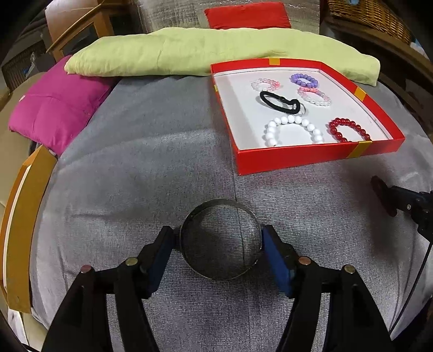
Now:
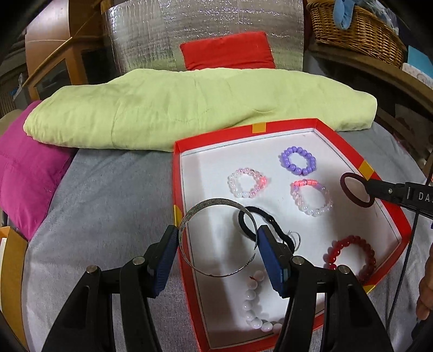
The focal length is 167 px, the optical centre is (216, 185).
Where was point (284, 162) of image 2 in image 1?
[293, 80]
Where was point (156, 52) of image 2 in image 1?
[181, 16]
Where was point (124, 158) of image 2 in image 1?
[164, 81]
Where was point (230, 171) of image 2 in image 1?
[252, 81]
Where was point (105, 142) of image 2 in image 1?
[150, 67]
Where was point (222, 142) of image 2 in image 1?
[246, 68]
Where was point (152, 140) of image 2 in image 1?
[191, 65]
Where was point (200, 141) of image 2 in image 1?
[229, 66]
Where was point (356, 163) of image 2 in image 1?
[352, 90]
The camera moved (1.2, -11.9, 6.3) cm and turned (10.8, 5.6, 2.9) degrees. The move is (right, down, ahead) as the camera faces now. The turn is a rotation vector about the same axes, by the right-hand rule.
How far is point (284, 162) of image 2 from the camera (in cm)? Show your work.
Same point in image 1: (293, 80)
Lens distortion: too large to triangulate
Estimated depth ≈ 21.4 cm
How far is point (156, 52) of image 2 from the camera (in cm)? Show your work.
Same point in image 1: (181, 16)
Lens distortion: too large to triangulate
Estimated depth ≈ 57.9 cm
